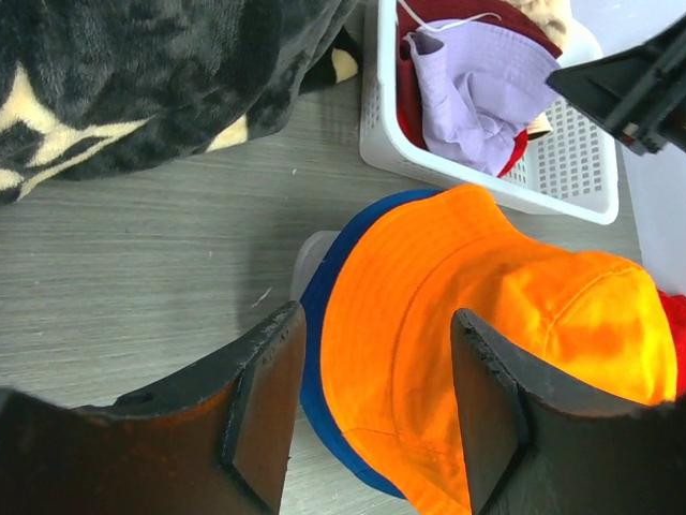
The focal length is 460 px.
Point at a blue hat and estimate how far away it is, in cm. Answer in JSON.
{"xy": [314, 299], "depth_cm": 29.8}
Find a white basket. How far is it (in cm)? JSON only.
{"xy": [561, 181], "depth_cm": 60.3}
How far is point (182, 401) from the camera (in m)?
0.07
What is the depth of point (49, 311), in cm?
31.2
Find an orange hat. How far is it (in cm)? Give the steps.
Position in the image: (441, 258)
Edges: (332, 415), (616, 258)
Apparent span = √((616 − 332)² + (415 − 258)²) = 325 px
Real span ≈ 18.9 cm
Depth = focal length × real span / apparent span = 460 × 18.9 / 325 = 26.8 cm
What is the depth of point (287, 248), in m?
0.42
